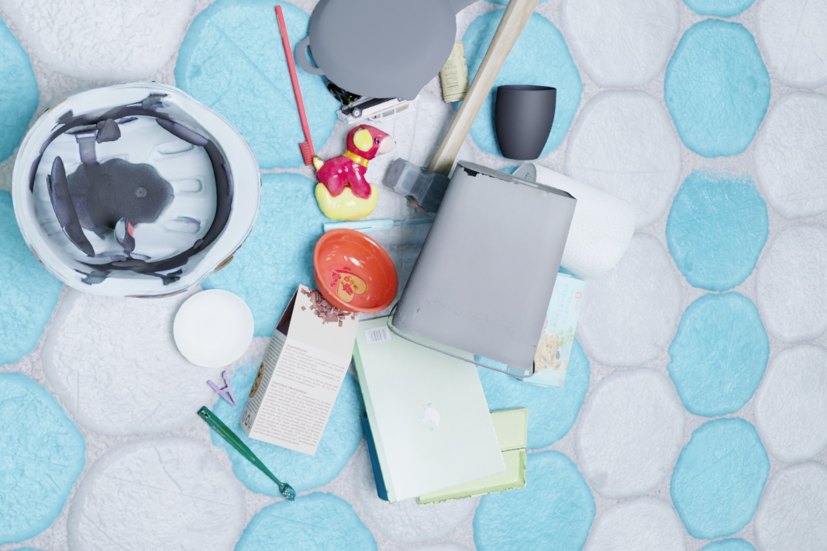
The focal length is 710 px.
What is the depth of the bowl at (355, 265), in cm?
96.5
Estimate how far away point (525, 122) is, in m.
1.000
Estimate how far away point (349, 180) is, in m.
0.933
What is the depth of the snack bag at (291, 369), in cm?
96.2
